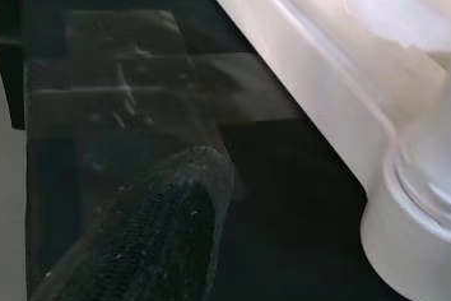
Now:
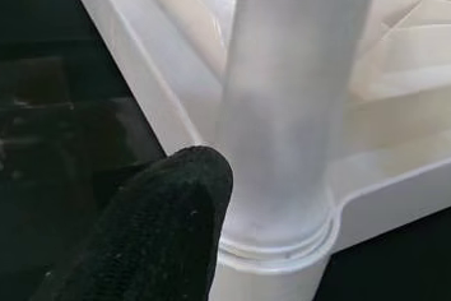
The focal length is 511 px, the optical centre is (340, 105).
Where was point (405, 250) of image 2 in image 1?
out of view
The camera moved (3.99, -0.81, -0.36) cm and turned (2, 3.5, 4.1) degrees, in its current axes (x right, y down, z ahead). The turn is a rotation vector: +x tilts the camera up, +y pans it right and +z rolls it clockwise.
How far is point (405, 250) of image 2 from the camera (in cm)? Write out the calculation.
In image 1: out of view, so can't triangulate
Depth by eye ≈ 20.6 cm
